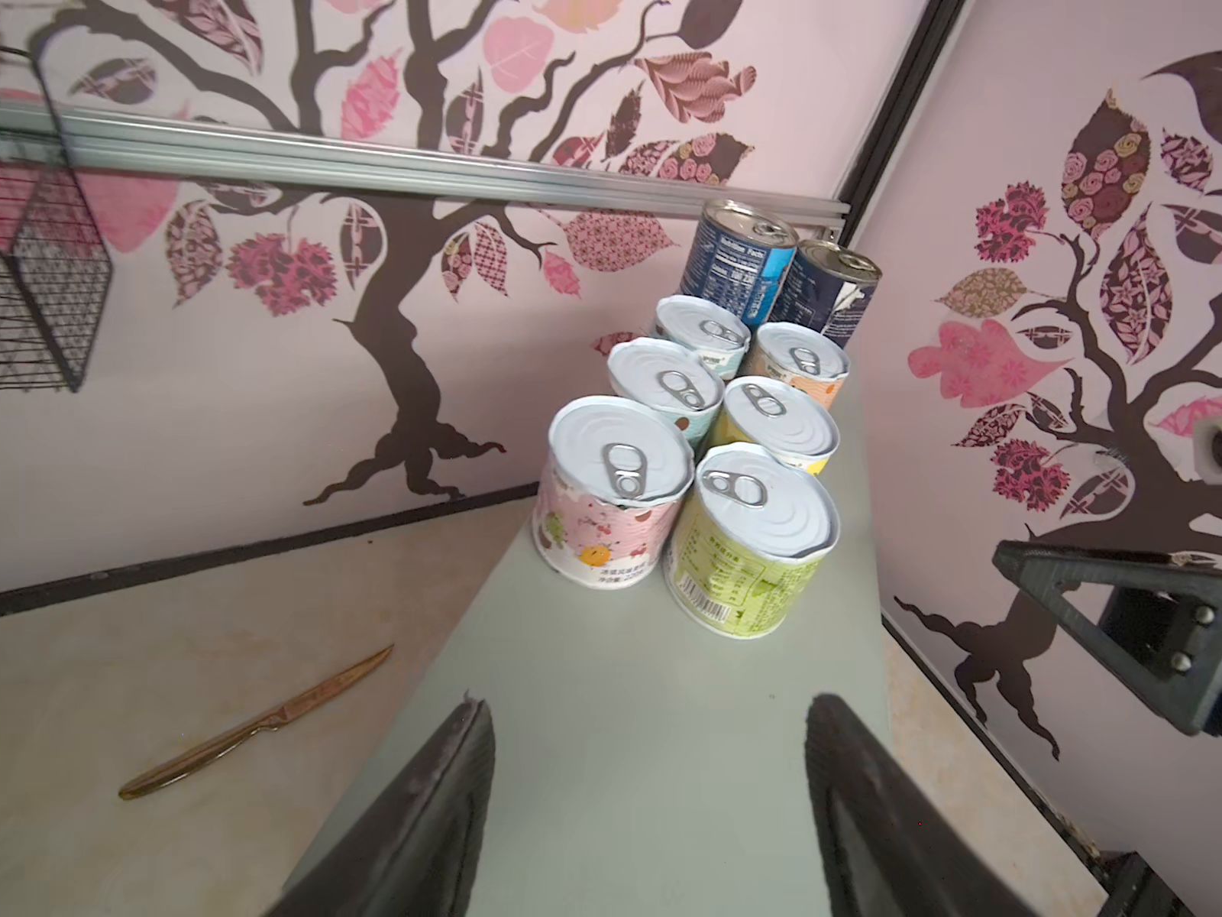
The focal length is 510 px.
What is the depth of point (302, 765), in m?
0.464
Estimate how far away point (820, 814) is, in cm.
8.8
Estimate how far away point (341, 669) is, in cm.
53.1
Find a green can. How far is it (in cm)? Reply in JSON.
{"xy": [755, 539], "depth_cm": 23.4}
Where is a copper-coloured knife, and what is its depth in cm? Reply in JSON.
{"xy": [261, 722], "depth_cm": 47.8}
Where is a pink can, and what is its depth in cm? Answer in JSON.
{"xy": [614, 491], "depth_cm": 23.4}
